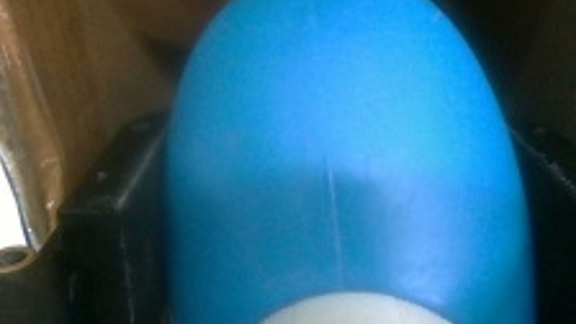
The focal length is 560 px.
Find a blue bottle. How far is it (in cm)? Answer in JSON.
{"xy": [345, 189], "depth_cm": 7.5}
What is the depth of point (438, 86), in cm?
8.3
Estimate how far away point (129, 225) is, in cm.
7.4
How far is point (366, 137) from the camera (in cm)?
7.7
